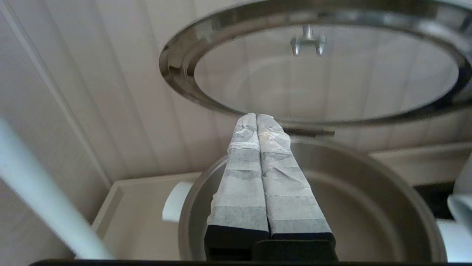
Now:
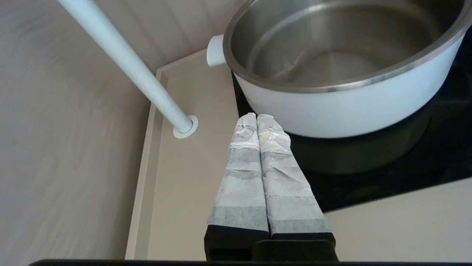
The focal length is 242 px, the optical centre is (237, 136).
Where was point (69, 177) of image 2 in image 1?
out of view
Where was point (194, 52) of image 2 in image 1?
[160, 174]
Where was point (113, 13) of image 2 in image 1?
[85, 123]
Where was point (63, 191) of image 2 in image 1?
out of view
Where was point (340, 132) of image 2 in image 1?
out of view
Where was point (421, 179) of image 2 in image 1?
out of view
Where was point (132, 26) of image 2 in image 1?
[101, 137]
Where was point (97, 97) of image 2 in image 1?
[15, 231]
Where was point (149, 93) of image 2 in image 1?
[78, 250]
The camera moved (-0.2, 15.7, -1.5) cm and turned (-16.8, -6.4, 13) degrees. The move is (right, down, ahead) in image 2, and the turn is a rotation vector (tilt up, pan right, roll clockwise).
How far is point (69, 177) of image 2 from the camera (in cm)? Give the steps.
Match in image 1: out of view, so can't triangulate
Depth by eye ≈ 33.2 cm
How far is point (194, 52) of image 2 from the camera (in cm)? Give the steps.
Match in image 1: (160, 174)
Lens distortion: small
With the camera's turn undone = (160, 174) rotated by (16.8, 6.4, -13) degrees = (192, 116)
Parallax in y = 116 - 52 = 64 px
Pixels from centre = 116 - 136 = -20 px
Depth = (focal length · move down - pixels from centre · move ahead) / parallax = (242 · 15.7 - (-20) · (-1.5)) / 64 = (3799.4 - 30) / 64 = 3769.4 / 64 = 58.9 cm
